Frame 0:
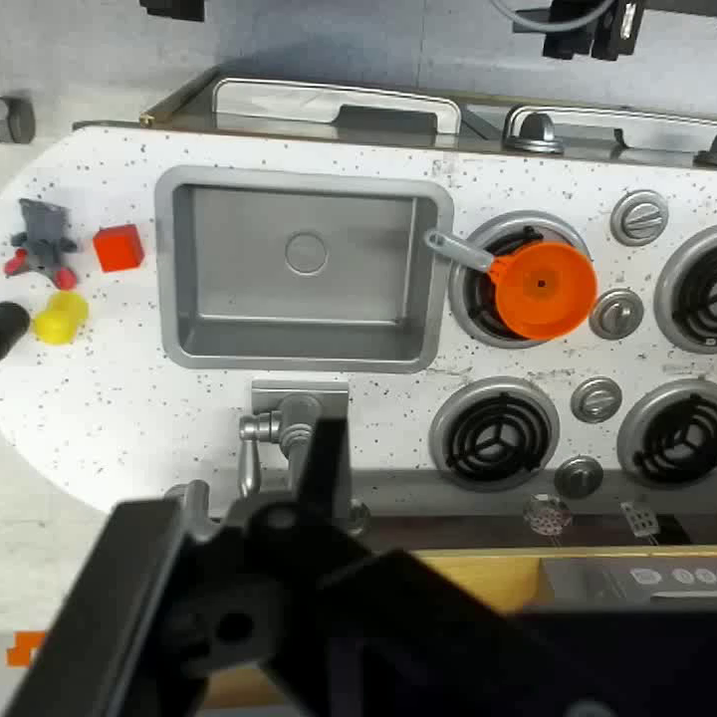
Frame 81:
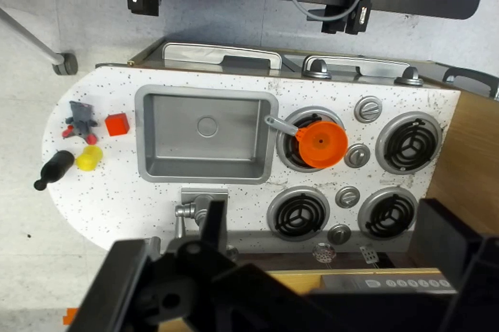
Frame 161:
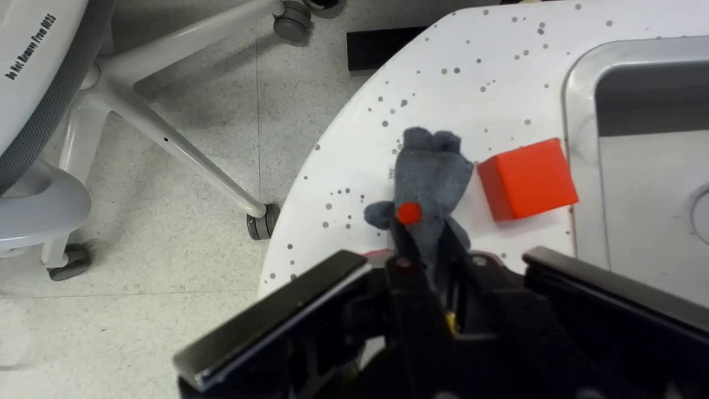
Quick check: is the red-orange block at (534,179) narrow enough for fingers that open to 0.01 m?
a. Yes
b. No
b

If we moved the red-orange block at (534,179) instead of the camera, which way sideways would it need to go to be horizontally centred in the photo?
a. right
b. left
b

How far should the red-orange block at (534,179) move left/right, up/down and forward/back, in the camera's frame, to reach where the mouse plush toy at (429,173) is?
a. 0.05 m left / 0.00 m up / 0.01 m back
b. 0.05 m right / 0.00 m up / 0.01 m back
a

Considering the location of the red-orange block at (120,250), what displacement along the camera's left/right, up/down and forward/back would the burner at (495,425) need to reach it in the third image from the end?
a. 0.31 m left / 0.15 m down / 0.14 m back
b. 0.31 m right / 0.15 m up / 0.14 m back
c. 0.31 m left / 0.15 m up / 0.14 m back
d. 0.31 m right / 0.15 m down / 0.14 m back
c

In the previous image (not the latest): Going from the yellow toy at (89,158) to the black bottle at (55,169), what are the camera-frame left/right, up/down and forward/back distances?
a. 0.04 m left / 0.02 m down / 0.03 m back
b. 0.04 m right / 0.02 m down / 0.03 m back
a

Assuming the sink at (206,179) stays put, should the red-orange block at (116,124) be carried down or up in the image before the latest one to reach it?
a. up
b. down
b

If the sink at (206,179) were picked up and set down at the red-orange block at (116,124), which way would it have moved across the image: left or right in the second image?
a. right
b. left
b

